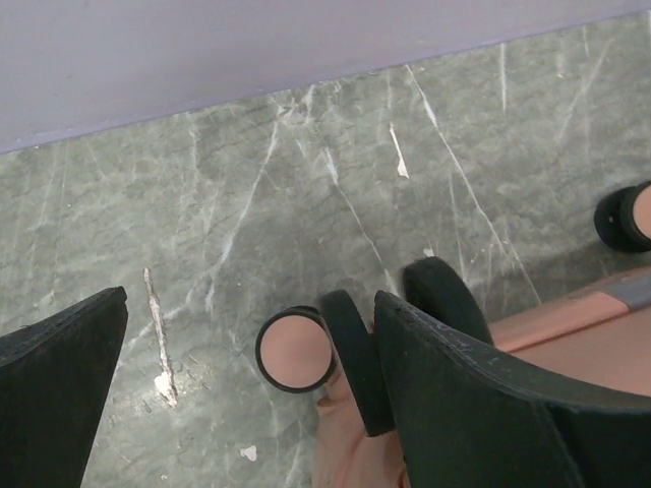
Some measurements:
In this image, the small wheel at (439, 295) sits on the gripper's right.
